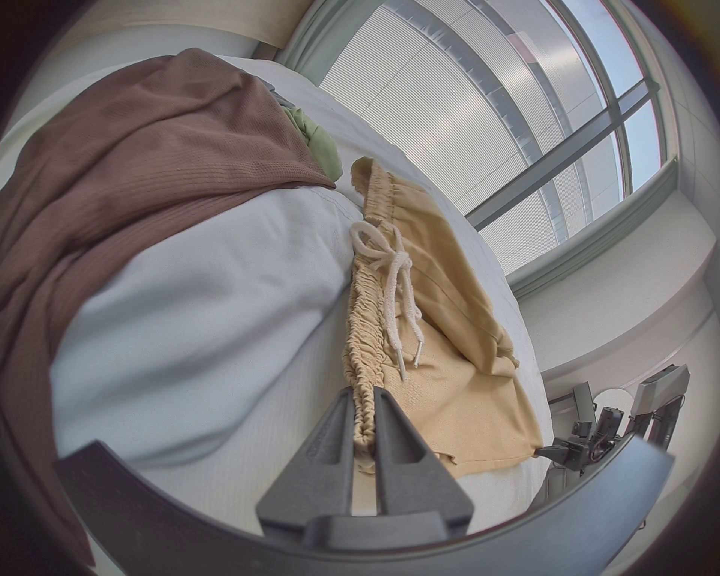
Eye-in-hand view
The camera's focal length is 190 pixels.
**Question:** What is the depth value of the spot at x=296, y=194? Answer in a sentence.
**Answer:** Measured from the camera, the spot at x=296, y=194 is 13.3 centimeters away.

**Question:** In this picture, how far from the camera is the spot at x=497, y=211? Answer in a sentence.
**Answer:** Judging by eye, the spot at x=497, y=211 is 112.5 centimeters from the camera.

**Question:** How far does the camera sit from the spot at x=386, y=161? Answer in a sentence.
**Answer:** The z-distance from the camera to the spot at x=386, y=161 is 46.4 centimeters.

